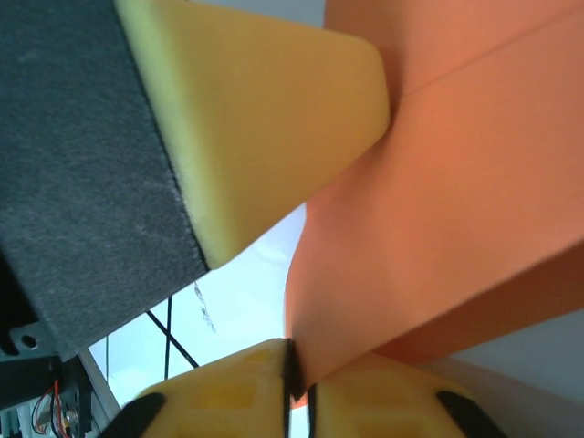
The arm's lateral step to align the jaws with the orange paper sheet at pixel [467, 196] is 3 cm to the right.
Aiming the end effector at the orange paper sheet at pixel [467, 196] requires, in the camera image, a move up.
